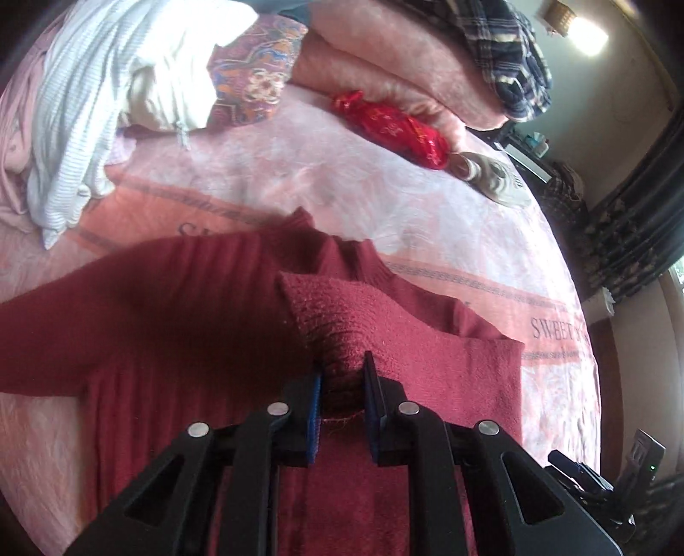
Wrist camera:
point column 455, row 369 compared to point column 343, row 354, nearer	Point column 343, row 354.
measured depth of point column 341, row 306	13 cm.
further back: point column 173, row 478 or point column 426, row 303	Point column 426, row 303.
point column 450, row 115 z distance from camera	50 cm.
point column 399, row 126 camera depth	48 cm.
